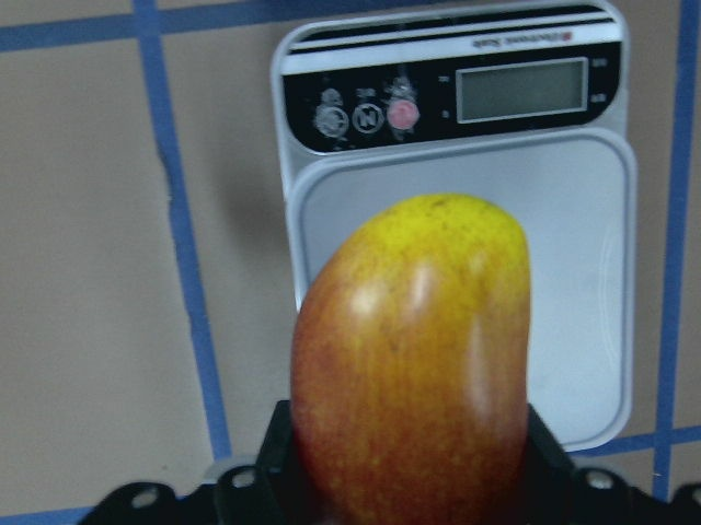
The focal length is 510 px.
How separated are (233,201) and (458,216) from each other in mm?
153

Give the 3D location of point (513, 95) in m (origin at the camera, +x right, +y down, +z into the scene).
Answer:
(0.069, -0.075, 0.231)

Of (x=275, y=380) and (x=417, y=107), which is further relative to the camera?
(x=275, y=380)

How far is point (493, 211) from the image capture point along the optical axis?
5.16 inches

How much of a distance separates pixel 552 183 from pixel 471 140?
41mm

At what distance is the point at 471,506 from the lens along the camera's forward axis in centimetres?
11.8

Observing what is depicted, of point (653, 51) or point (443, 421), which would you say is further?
point (653, 51)

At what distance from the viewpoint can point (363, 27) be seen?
22.1cm

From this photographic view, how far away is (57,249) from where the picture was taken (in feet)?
0.82

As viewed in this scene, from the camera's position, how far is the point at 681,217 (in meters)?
0.27

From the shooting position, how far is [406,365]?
114mm

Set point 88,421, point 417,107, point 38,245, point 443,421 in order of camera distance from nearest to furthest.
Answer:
point 443,421
point 417,107
point 38,245
point 88,421

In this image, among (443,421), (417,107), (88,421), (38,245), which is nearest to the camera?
(443,421)

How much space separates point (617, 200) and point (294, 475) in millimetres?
191

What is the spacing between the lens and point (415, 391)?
11.4 centimetres

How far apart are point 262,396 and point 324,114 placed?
153mm

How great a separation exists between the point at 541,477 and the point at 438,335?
40 millimetres

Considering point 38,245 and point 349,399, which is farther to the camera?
point 38,245

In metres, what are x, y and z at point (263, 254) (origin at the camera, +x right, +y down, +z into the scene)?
(-0.048, -0.003, 0.258)

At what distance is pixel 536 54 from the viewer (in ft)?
0.75

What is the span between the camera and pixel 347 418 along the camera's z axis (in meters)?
0.12

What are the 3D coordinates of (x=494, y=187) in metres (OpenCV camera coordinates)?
(0.060, -0.033, 0.229)

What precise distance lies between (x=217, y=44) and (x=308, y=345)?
0.547 feet
